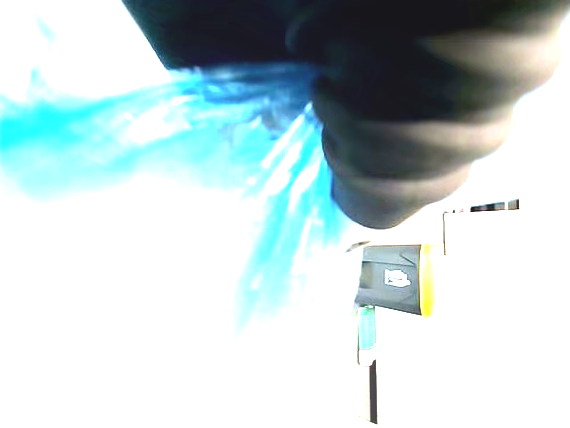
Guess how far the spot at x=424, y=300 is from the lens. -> 1.131m.
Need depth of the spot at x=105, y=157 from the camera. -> 0.121m.
